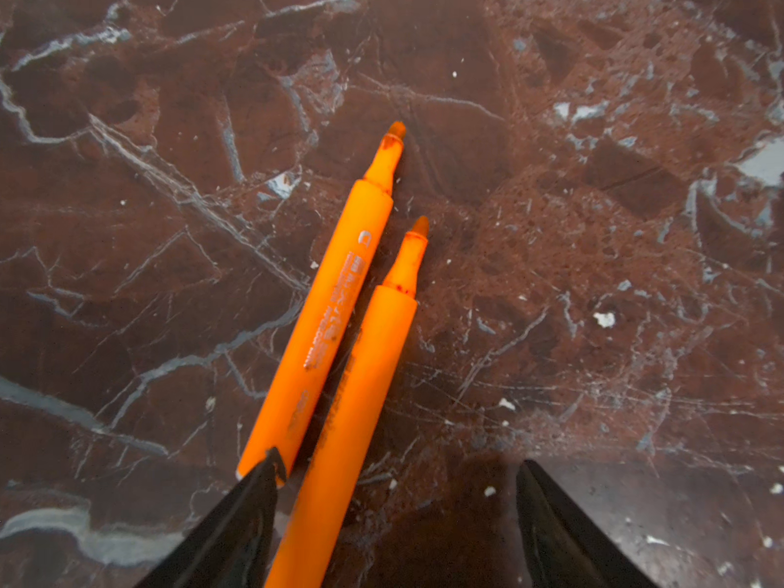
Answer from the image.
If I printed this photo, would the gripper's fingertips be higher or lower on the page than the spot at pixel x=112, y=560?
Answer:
In the photo, the gripper's fingertips appear higher than the spot at pixel x=112, y=560.
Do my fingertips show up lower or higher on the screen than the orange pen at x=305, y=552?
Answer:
In the picture, the fingertips appear higher than the orange pen at x=305, y=552.
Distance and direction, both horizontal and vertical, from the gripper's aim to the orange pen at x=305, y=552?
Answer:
2.5 cm to the left and 1.6 cm down in the gripper's frame.
